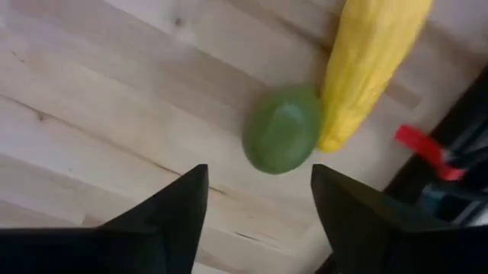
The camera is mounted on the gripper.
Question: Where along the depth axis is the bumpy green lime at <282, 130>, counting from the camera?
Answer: Close to 14.8 cm.

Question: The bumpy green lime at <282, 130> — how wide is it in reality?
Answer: 5.5 cm wide.

